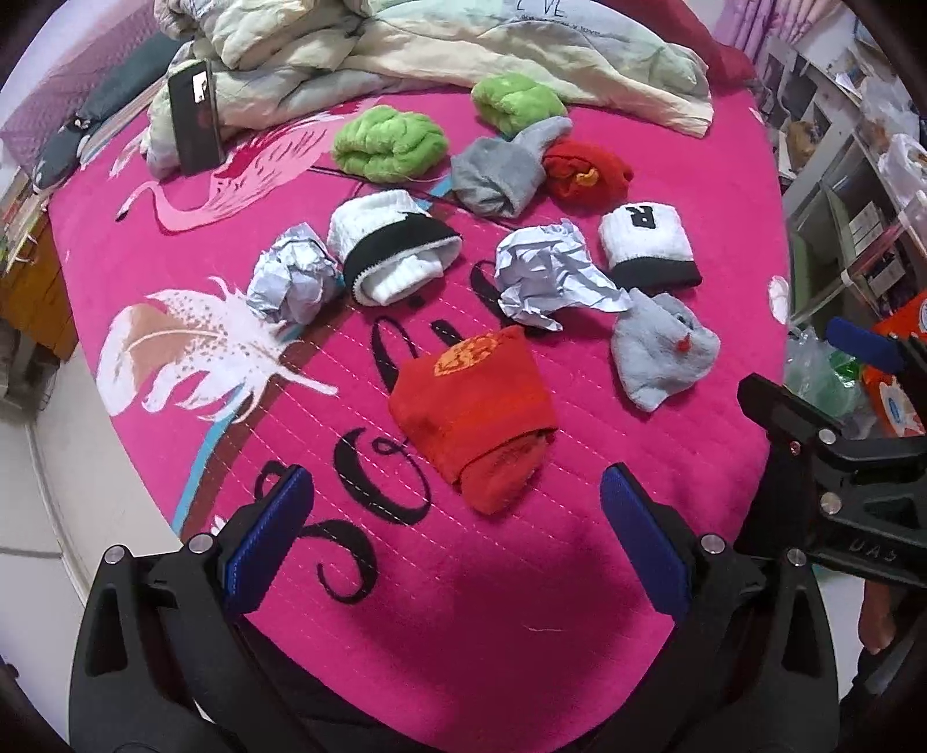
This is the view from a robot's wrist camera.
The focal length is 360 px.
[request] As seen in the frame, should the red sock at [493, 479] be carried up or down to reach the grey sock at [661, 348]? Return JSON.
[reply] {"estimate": "up"}
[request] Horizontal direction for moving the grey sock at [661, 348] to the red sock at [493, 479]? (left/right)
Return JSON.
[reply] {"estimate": "left"}
